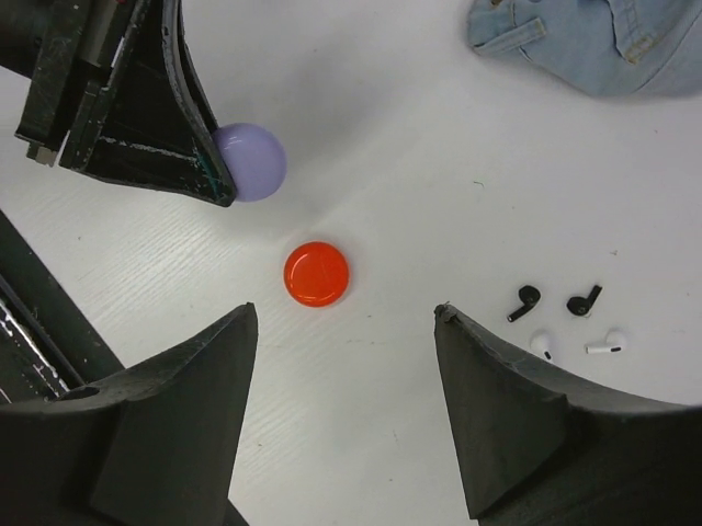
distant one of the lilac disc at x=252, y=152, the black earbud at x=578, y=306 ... The black earbud
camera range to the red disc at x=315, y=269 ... 12.5 in
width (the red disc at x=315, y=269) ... 1.9 in
